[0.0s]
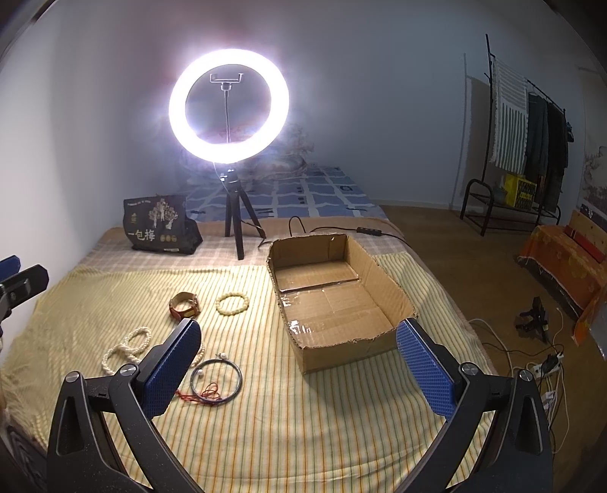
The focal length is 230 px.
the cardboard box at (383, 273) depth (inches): 14
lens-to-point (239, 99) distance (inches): 16
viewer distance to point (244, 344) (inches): 12
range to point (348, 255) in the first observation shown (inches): 19
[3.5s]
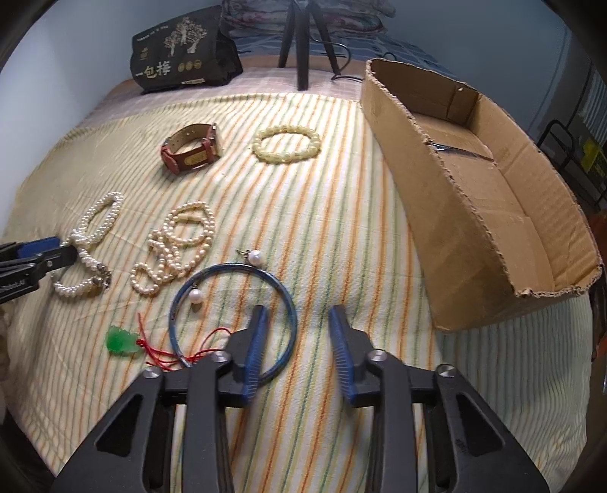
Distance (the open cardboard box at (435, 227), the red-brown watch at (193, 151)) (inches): 7
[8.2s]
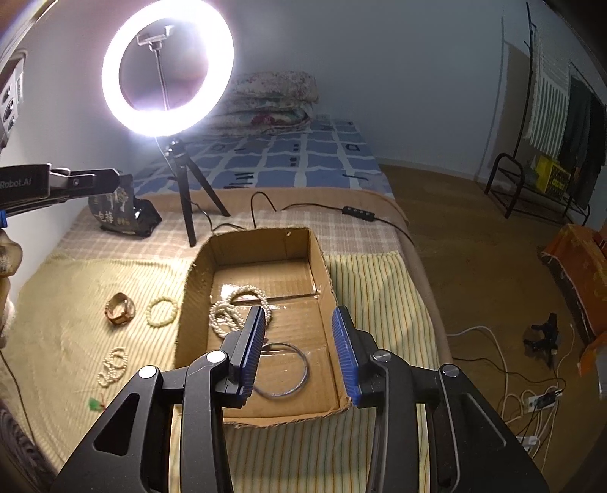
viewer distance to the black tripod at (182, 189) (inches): 15
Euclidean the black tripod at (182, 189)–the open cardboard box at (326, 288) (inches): 13
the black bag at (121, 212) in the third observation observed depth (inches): 16
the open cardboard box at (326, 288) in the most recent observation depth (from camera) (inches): 11
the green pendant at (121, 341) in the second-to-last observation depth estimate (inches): 4
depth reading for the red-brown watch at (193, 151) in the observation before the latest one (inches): 6
